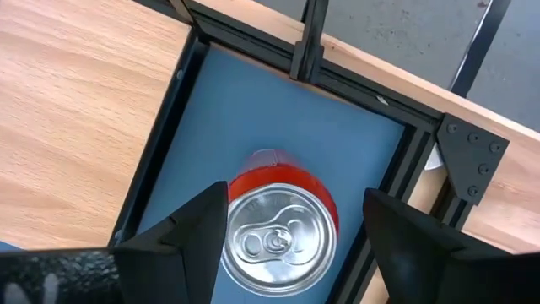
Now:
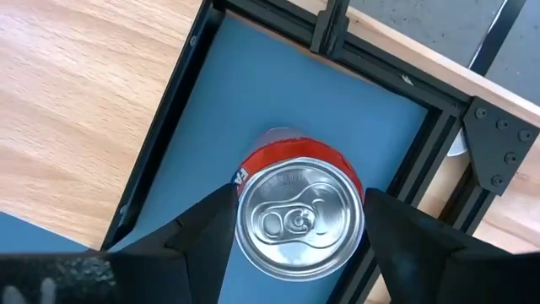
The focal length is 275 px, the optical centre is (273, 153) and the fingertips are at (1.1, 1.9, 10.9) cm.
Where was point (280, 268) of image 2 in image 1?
[261, 285]
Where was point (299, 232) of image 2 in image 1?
[277, 251]
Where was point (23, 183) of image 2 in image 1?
[22, 213]
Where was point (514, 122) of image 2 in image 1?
[484, 135]
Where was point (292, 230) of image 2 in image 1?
[271, 249]
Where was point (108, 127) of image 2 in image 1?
[102, 157]
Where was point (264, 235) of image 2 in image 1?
[245, 255]
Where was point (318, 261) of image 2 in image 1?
[296, 277]
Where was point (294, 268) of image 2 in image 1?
[274, 284]
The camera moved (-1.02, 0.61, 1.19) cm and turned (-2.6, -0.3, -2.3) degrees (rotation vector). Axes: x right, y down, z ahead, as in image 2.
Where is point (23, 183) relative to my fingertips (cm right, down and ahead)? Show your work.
Match in image 1: (22, 213)
Lens distortion: small
With the camera's turn undone = (22, 213) rotated by (2.6, 0.3, 2.3) degrees = (25, 190)
Parallax in y = 190 - 183 = 7 px, too small to triangulate
Depth: about 17.7 cm
Right of the camera: about -16.3 cm
Down from the camera: about 2.0 cm
Offset = (right, down, depth) - fingertips = (-16.3, 2.0, 17.7) - (1.1, 1.9, 10.9) = (-17.4, 0.1, 6.8) cm
Between the fingers? no
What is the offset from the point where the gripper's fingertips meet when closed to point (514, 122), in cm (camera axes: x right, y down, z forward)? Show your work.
Match in image 1: (484, 135)
Lens distortion: small
With the camera's turn undone = (484, 135) rotated by (2.6, 0.3, 2.3) degrees = (488, 131)
Parallax in x = 488 - 514 = -26 px
Pixels from centre = 488 - 273 = 215 px
Depth = (focal length * move right - pixels from centre * move ahead) / parallax = (275 * (-1.02) - 215 * 1.19) / (-26) = (-280.5 - 255.85) / (-26) = -536.35 / (-26) = 20.6 cm
Right of the camera: about 18.4 cm
Down from the camera: about -2.4 cm
Offset = (right, down, depth) - fingertips = (18.4, -2.4, 20.6) - (1.1, 1.9, 10.9) = (17.3, -4.3, 9.7) cm
Between the fingers? no
